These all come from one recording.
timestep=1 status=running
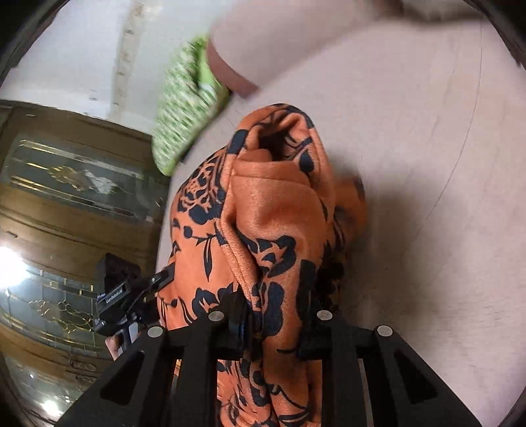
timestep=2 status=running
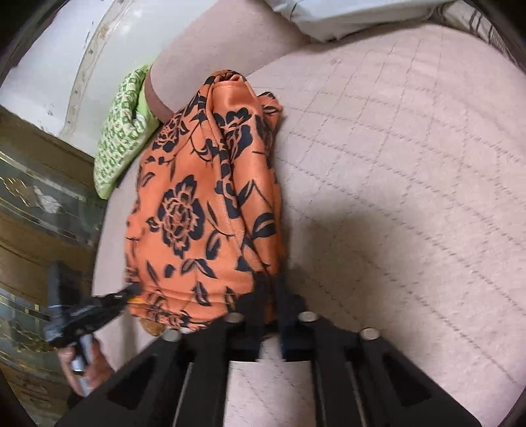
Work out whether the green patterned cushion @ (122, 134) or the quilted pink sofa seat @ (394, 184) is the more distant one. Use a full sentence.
Of the green patterned cushion @ (122, 134) and the quilted pink sofa seat @ (394, 184), the one with the larger depth is the green patterned cushion.

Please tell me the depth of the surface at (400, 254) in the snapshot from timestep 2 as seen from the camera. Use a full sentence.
From the lens, the surface at (400, 254) in the snapshot from timestep 2 is about 9.7 cm away.

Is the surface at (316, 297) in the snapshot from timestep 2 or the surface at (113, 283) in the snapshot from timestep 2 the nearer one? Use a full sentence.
In the comparison between the surface at (316, 297) in the snapshot from timestep 2 and the surface at (113, 283) in the snapshot from timestep 2, the closer to the camera is the surface at (316, 297) in the snapshot from timestep 2.

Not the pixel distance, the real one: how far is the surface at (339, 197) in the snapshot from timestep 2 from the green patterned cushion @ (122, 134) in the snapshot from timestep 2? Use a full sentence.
In the real scene, the surface at (339, 197) in the snapshot from timestep 2 and the green patterned cushion @ (122, 134) in the snapshot from timestep 2 are separated by 69.0 cm, point to point.

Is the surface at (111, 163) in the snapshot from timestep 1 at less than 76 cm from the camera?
no

